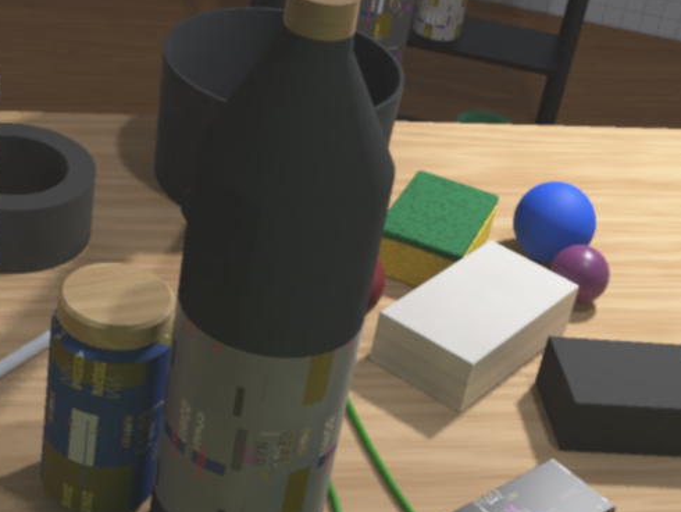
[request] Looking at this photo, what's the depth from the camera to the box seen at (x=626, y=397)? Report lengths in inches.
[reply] around 35 inches
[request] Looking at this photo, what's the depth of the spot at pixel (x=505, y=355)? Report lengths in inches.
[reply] around 37 inches
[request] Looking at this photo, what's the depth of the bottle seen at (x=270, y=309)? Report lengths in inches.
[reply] around 26 inches
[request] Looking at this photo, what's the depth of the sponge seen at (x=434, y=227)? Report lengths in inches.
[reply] around 40 inches
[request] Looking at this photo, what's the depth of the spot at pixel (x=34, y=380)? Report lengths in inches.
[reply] around 34 inches
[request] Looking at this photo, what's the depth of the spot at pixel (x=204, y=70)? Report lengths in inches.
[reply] around 45 inches
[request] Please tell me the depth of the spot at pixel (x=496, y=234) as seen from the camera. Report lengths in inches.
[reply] around 43 inches
